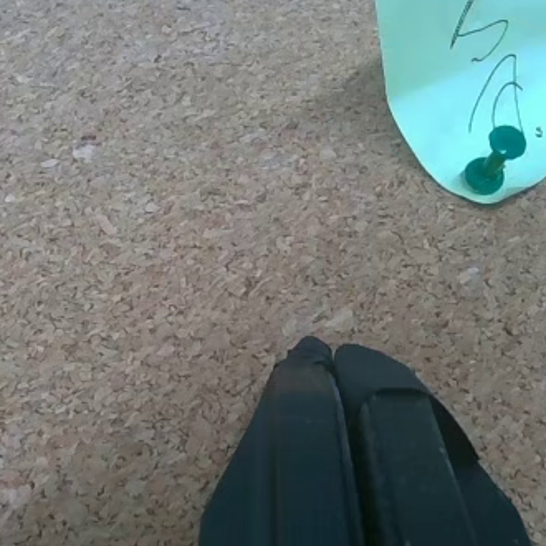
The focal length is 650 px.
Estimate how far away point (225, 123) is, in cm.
13.3
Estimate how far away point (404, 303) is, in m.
0.112
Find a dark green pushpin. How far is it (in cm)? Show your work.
Location: (483, 174)
Edge pixels: (473, 191), (517, 129)
Size in the image = sqrt((517 - 473)^2 + (191 - 129)^2) = 76 px
Real size ≈ 1.4 cm
Depth = focal length * real size / size in the image = 650 * 1.4 / 76 = 12.0 cm
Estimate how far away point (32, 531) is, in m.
0.090
